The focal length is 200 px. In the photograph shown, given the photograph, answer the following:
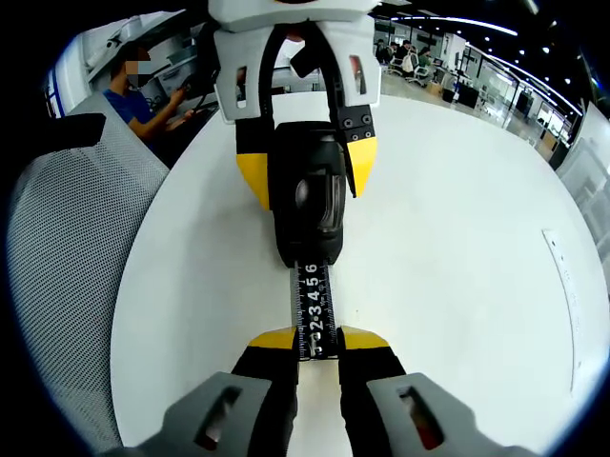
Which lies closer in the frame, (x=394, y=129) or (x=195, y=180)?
(x=195, y=180)

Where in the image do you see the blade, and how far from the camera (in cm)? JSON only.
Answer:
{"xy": [312, 300], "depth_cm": 12.1}

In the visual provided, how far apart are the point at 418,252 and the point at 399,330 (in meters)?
0.069

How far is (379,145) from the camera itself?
9.83 inches

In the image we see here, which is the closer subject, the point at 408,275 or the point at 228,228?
the point at 408,275

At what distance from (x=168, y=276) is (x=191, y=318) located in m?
0.049

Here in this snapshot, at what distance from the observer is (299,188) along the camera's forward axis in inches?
4.17

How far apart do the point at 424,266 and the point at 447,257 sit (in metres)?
0.028

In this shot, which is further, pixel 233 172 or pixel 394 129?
pixel 394 129

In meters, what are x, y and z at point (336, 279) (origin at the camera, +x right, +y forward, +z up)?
(0.018, 0.145, -0.033)

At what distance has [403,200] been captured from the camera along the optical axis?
189 mm

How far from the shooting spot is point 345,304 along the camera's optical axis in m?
0.135

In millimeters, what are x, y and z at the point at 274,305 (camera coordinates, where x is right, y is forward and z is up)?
(-26, 136, -50)

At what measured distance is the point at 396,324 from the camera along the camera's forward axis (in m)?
0.124

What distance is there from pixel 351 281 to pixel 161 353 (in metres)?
0.166

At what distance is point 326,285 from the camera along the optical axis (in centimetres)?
12.6

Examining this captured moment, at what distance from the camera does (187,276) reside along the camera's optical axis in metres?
0.148

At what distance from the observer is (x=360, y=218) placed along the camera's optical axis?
0.177 metres
